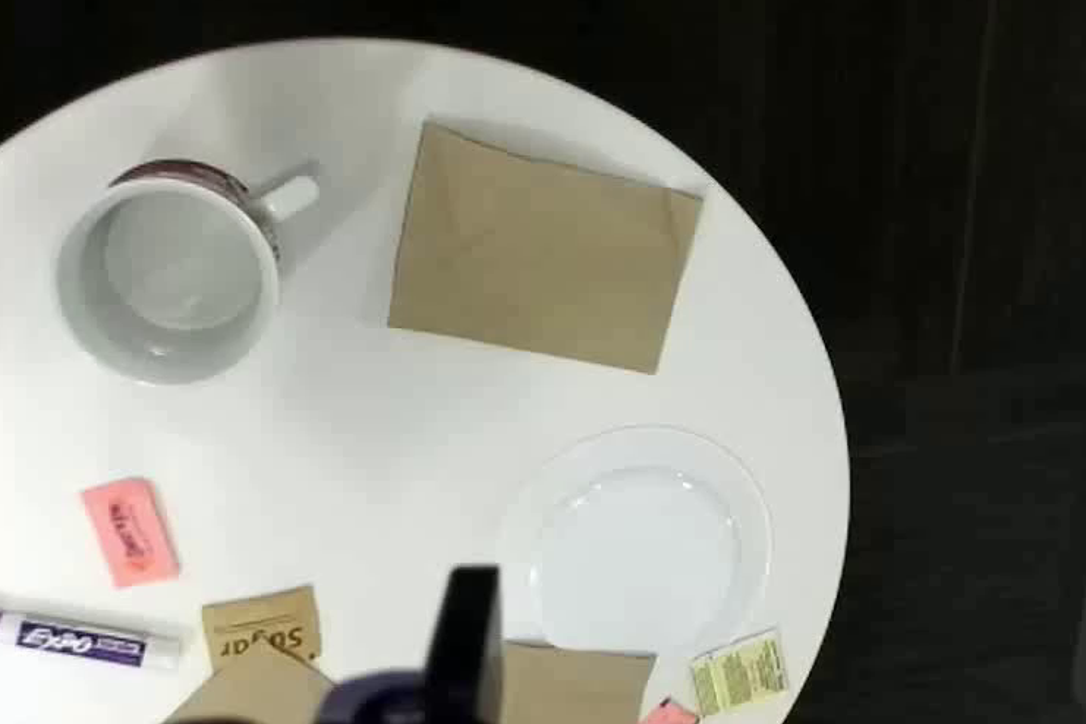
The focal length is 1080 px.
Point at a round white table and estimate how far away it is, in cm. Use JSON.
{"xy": [374, 437], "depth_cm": 60.8}
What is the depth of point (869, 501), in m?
1.439
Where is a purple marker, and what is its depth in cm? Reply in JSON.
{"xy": [60, 638], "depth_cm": 60.4}
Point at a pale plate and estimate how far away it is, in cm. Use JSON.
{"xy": [638, 554], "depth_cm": 67.7}
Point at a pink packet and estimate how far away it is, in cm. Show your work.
Pixel: (131, 531)
Endpoints: (113, 480), (149, 584)
Apparent span = √((149 − 113)² + (584 − 480)²) = 110 px
Real span ≈ 6.3 cm
Distance = focal length × real span ÷ apparent span = 1080 × 6.3 ÷ 110 = 61.9 cm
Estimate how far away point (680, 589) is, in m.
0.694
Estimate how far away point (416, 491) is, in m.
0.626
